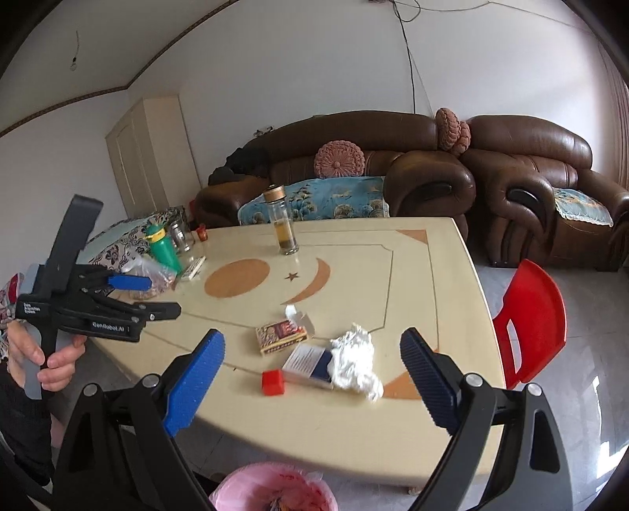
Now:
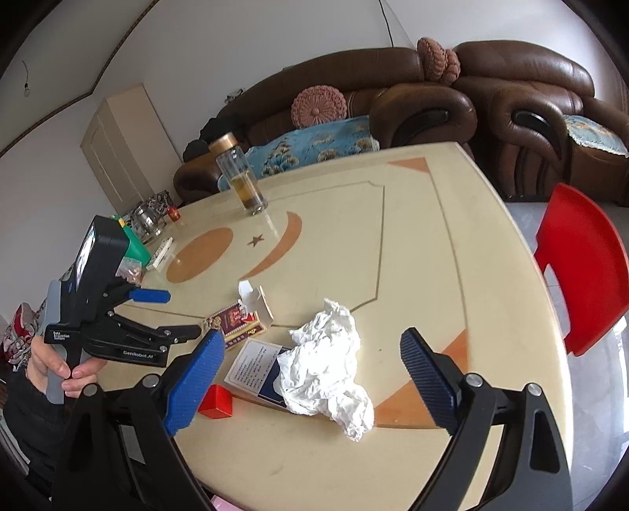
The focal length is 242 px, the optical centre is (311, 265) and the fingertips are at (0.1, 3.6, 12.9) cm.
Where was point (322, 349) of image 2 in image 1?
[353, 350]
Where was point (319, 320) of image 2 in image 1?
[349, 335]
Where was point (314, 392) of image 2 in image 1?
[351, 372]
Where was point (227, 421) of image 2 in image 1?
[280, 397]
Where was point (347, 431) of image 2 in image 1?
[368, 396]
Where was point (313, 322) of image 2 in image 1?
[345, 336]
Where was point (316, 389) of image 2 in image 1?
[352, 370]
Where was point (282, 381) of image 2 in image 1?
[335, 363]
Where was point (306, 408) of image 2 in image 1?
[343, 383]
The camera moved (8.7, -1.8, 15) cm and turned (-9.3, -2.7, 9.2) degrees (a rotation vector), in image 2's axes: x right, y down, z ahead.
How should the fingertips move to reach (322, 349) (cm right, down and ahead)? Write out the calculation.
In image 1: (353, 350)
Lens distortion: too large to triangulate
Depth by eye ≈ 20.8 cm
Right of the camera ≈ 1.0 cm
Down from the camera ≈ 7.5 cm
From the fingertips = (right, down, depth) - fingertips = (1.0, 7.5, 20.8) - (0.1, 3.6, 12.9) = (0.9, 3.9, 7.9) cm
Between the fingers? no
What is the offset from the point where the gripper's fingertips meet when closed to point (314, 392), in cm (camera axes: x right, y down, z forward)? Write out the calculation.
In image 1: (351, 372)
Lens distortion: significant, but it mostly cancels in the depth
Corrected for the turn = (351, 372) rotated by (9.3, 2.7, -9.2) degrees = (373, 321)
Parallax in y = 321 - 392 = -71 px
Pixels from centre = 321 - 265 = 56 px
Depth = (focal length · move down - pixels from centre · move ahead) / parallax = (242 · (-1.8) - 56 · 15) / (-71) = (-435.6 - 840) / (-71) = -1275.6 / (-71) = 18.0 cm
Right of the camera ≈ 0.3 cm
Down from the camera ≈ 10.4 cm
From the fingertips = (right, down, depth) - fingertips = (0.3, 10.4, 18.0) - (0.1, 3.6, 12.9) = (0.2, 6.8, 5.1) cm
Between the fingers? no
